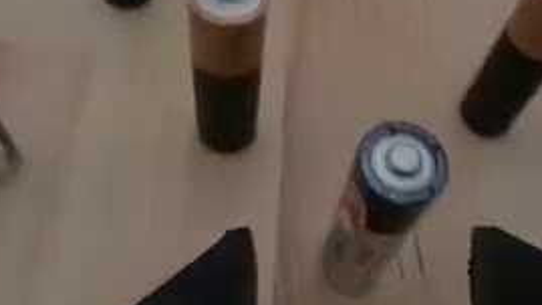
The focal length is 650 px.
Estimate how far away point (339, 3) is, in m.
0.177
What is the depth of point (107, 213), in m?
0.144
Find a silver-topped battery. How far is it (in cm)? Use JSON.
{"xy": [377, 200], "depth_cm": 9.9}
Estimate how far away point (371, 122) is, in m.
0.160
